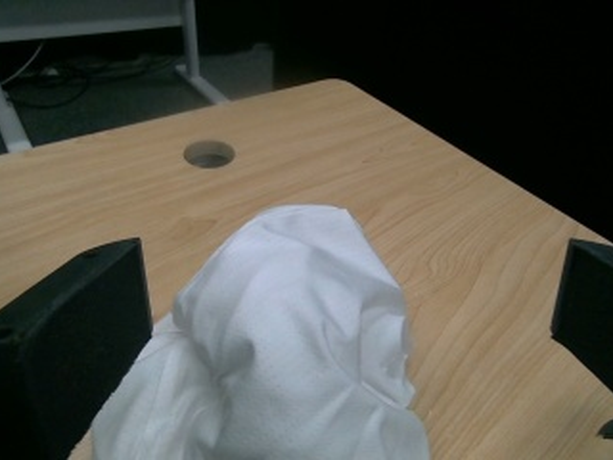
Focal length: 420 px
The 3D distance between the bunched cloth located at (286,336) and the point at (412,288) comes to 18.0 cm.
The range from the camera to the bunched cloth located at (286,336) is 16.4 cm.
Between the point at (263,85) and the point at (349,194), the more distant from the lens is the point at (263,85).
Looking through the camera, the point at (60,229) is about 32.2 cm away.
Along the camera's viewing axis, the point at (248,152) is 42.8 cm out.
